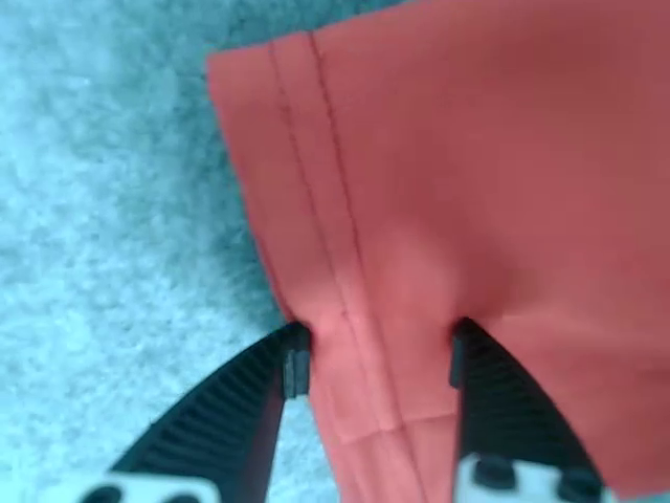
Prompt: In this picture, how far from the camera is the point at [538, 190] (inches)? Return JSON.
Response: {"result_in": 4.1}

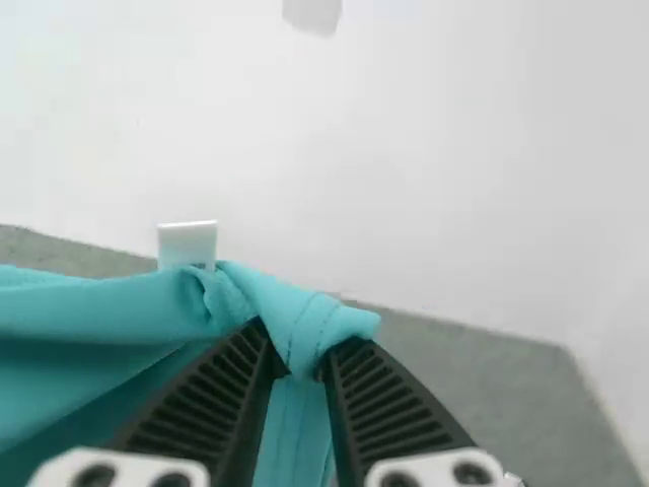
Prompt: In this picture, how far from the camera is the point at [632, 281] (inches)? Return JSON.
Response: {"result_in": 23.8}

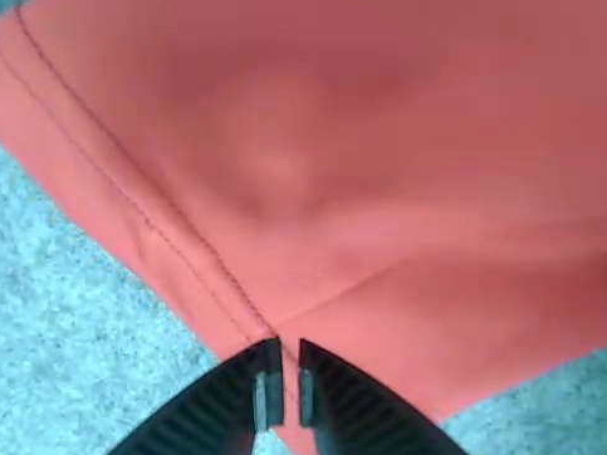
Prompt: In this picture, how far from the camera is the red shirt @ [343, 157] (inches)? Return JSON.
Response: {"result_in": 5.3}

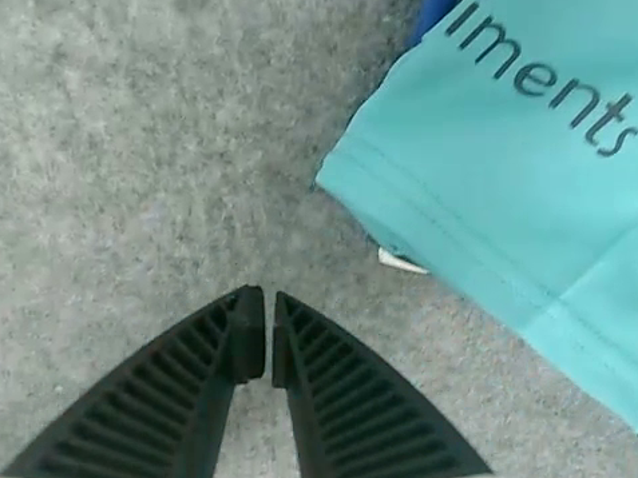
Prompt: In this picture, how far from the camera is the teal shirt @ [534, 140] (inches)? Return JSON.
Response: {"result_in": 7.3}

